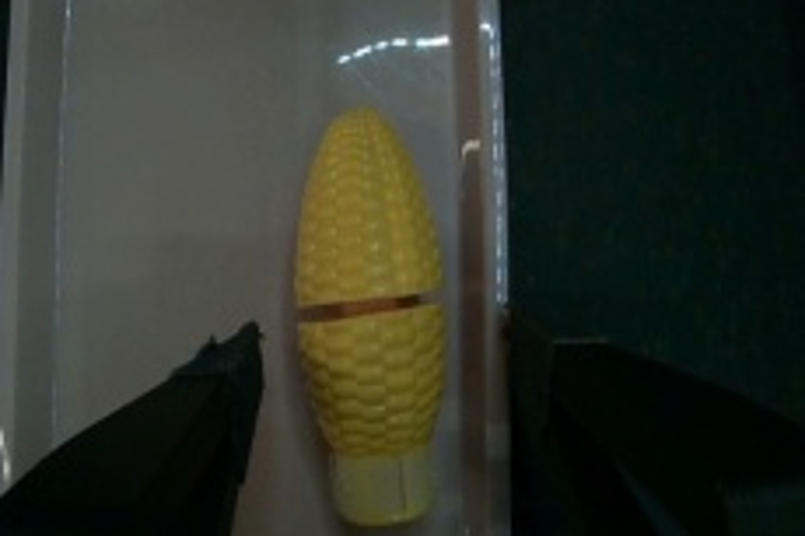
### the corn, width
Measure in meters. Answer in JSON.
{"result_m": 0.036}

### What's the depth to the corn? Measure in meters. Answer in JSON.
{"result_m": 0.132}

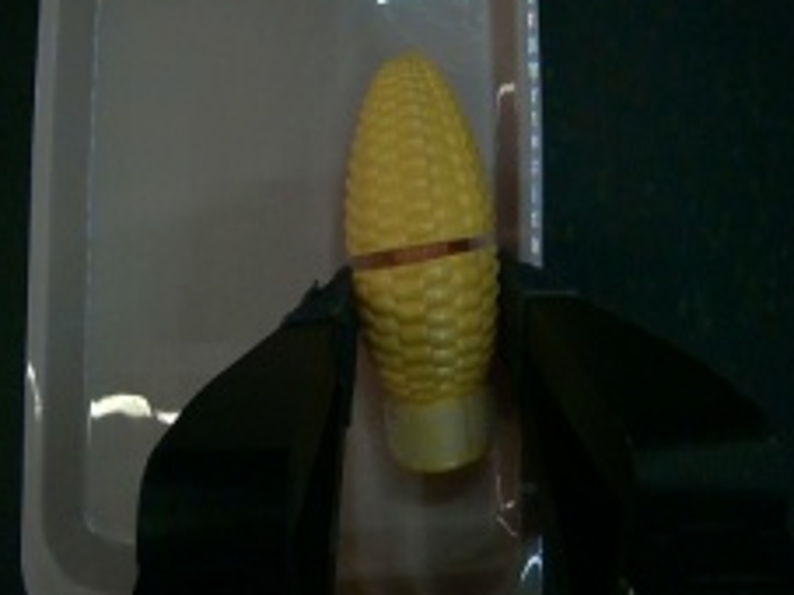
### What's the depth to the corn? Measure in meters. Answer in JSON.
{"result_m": 0.129}

